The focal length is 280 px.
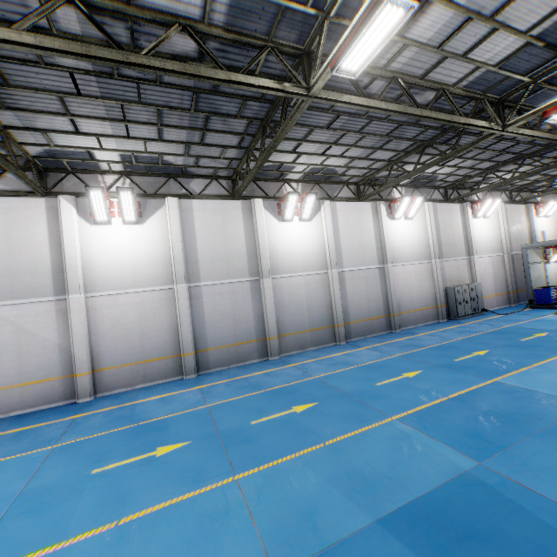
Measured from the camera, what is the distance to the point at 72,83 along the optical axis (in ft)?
22.8

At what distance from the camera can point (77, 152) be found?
10.1 metres

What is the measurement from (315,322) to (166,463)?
10.0m

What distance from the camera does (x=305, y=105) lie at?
701 centimetres

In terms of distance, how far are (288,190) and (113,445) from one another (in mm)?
12794

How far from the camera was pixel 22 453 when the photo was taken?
7.23 meters

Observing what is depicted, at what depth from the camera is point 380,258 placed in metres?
16.9

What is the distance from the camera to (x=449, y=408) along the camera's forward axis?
7082 millimetres

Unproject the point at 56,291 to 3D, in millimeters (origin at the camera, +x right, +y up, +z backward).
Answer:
(-8564, -486, -10727)

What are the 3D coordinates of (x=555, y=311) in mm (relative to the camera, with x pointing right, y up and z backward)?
(17605, -2073, -17688)

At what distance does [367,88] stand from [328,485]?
10144 mm

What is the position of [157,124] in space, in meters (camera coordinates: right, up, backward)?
(-3.82, 4.90, -8.84)

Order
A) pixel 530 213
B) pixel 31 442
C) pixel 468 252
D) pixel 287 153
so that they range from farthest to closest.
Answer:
pixel 530 213 > pixel 468 252 > pixel 287 153 > pixel 31 442

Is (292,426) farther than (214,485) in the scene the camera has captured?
Yes

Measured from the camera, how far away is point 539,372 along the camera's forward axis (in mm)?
8695

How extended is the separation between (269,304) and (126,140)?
28.7 feet

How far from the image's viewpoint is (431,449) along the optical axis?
5.56 m

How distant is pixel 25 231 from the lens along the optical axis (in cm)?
1049

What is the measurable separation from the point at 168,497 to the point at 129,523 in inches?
26.3

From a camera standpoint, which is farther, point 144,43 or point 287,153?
point 287,153

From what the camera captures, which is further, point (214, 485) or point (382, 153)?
point (382, 153)

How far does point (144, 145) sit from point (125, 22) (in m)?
4.75

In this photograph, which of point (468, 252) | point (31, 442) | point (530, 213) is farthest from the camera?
point (530, 213)
